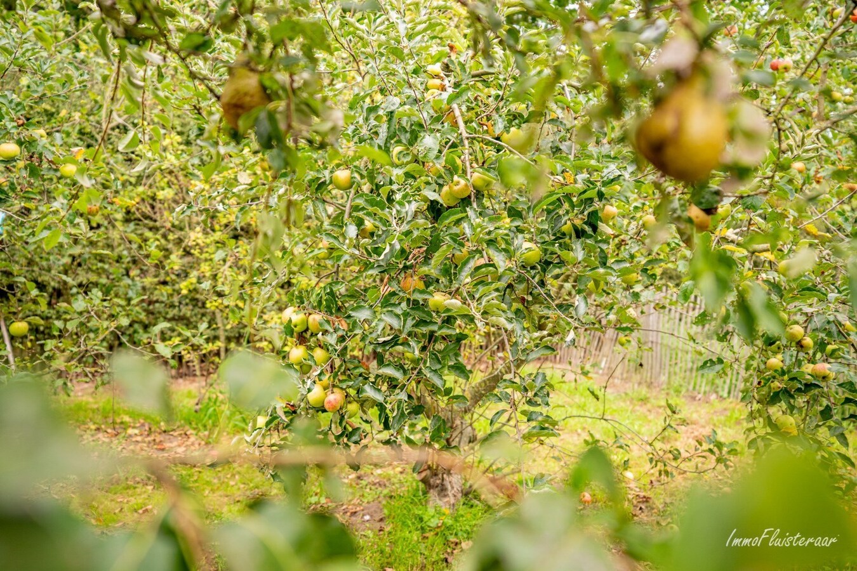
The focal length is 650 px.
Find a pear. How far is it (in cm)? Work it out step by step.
Location: (685, 132)
Edges: (672, 176), (701, 78)
Span in the image = sqrt((701 - 672)**2 + (176 - 78)**2) = 102 px
Actual span ~ 7.7 cm
Distance from the camera = focal length * actual span / span in the image = 650 * 7.7 / 102 = 49.1 cm
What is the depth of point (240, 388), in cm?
42.5
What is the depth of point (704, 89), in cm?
47.1
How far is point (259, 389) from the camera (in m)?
0.426
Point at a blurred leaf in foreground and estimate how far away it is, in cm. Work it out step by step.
Location: (257, 380)
Edges: (220, 372), (296, 389)
Span in the image = sqrt((296 - 220)**2 + (389 - 372)**2) = 78 px
Actual span ~ 5.2 cm
Distance from the camera = focal length * actual span / span in the image = 650 * 5.2 / 78 = 43.3 cm
